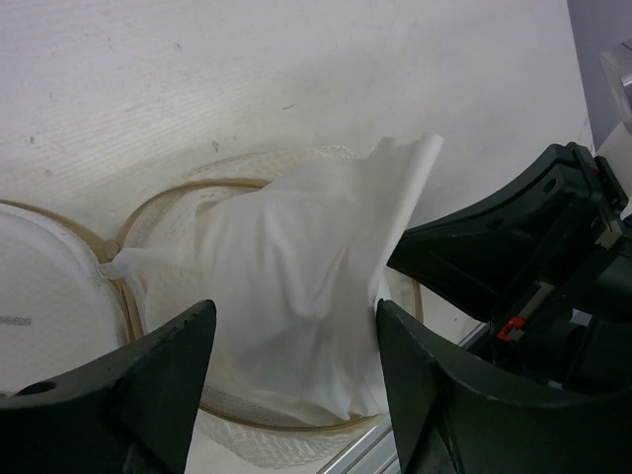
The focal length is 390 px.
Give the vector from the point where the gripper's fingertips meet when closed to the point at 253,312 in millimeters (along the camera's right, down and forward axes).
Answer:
(-24, 9, 28)

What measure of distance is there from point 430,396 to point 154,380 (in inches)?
2.46

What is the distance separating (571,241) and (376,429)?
0.792ft

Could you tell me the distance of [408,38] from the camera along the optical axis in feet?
1.10

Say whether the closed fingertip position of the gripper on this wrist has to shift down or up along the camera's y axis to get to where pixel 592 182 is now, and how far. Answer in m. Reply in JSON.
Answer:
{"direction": "up", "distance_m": 0.052}

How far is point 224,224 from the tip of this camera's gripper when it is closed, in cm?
5.7

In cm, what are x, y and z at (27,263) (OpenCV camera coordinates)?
(-16.4, 1.3, 21.2)

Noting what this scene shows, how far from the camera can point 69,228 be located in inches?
8.63

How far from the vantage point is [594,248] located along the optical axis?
0.18 metres

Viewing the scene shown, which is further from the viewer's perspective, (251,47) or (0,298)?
(251,47)

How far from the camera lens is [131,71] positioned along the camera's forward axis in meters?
0.23

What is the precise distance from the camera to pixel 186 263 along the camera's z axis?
179 mm

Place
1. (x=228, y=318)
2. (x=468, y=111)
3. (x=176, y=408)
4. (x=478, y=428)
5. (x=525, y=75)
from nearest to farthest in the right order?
(x=478, y=428) → (x=176, y=408) → (x=228, y=318) → (x=468, y=111) → (x=525, y=75)

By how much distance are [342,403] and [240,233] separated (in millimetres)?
85

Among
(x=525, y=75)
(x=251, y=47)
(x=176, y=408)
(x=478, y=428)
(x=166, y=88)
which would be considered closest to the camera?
(x=478, y=428)

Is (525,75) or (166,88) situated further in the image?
(525,75)

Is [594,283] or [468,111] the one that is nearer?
[594,283]

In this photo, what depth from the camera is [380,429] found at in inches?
13.67

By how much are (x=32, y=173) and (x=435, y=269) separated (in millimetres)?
241

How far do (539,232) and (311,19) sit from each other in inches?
8.71

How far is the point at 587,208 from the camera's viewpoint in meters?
0.18

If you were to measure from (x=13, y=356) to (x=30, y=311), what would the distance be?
2.6 cm

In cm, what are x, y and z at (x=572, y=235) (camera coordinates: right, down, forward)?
(12.2, -0.2, 18.7)

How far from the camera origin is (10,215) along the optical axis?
0.679ft

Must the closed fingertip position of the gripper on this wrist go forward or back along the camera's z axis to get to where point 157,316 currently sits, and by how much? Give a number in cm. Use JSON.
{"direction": "forward", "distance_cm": 3.7}

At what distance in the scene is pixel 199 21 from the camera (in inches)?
9.76

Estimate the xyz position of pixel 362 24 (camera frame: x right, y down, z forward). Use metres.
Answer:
(0.033, -0.176, 0.311)
